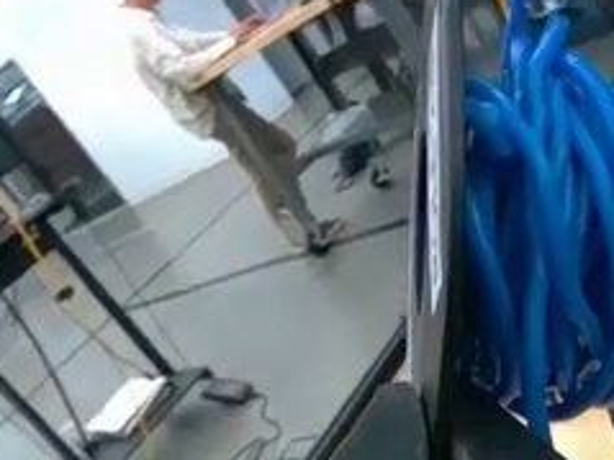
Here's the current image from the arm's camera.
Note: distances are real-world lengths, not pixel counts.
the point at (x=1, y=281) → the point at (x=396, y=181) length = 1.81 metres
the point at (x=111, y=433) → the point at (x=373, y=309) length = 1.03 metres
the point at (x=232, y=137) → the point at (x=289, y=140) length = 0.26 metres
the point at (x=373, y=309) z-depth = 2.90 metres
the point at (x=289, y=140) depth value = 3.65 metres
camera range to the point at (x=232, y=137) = 3.54 metres
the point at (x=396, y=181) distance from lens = 3.85 metres
